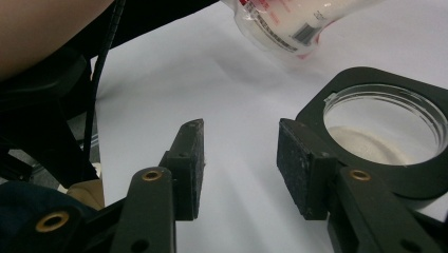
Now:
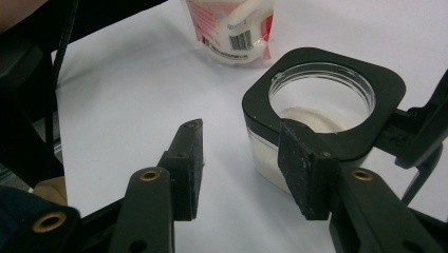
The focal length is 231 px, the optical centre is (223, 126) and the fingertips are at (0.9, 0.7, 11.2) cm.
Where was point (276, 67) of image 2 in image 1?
[329, 88]
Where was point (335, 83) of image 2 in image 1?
[394, 106]
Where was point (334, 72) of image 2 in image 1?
[394, 94]
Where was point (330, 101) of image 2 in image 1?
[385, 124]
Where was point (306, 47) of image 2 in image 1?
[363, 67]
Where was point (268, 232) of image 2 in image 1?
out of view
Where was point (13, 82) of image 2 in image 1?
[60, 91]
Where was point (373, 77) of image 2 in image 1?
[443, 103]
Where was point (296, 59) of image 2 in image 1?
[351, 80]
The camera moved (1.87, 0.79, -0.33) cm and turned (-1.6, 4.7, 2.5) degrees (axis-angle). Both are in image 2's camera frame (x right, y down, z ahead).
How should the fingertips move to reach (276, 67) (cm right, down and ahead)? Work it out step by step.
Match in image 1: (329, 88)
Lens distortion: small
With the camera's turn undone = (329, 88) rotated by (1.6, -4.7, -2.5) degrees = (306, 79)
Parallax in x = 306 - 276 = 30 px
Pixels from centre = 306 - 223 = 83 px
Depth = (focal length * move right - pixels from centre * move ahead) / parallax = (231 * 1.87 - 83 * (-0.33)) / 30 = (431.97 - (-27.39)) / 30 = 459.36 / 30 = 15.3 cm
Right of the camera = (x - centre x) * depth / focal length = (276 - 223) * 15.3 / 231 = 3.5 cm
Down from the camera = (y - centre y) * depth / focal length = (67 - 126) * 15.3 / 231 = -3.9 cm
Offset = (right, down, depth) - fingertips = (3.5, -3.9, 15.3) - (0.9, 0.7, 11.2) = (2.6, -4.6, 4.1) cm
Between the fingers? no
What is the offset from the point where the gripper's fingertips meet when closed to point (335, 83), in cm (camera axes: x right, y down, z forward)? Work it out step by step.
Match in image 1: (394, 106)
Lens distortion: small
With the camera's turn undone = (394, 106) rotated by (1.6, -4.7, -2.5) degrees = (366, 94)
Parallax in x = 366 - 335 = 31 px
Pixels from centre = 366 - 223 = 143 px
Depth = (focal length * move right - pixels from centre * move ahead) / parallax = (231 * 1.87 - 143 * (-0.33)) / 31 = (431.97 - (-47.19)) / 31 = 479.16 / 31 = 15.5 cm
Right of the camera = (x - centre x) * depth / focal length = (335 - 223) * 15.5 / 231 = 7.5 cm
Down from the camera = (y - centre y) * depth / focal length = (83 - 126) * 15.5 / 231 = -2.9 cm
Offset = (right, down, depth) - fingertips = (7.5, -2.9, 15.5) - (0.9, 0.7, 11.2) = (6.6, -3.6, 4.3) cm
Between the fingers? no
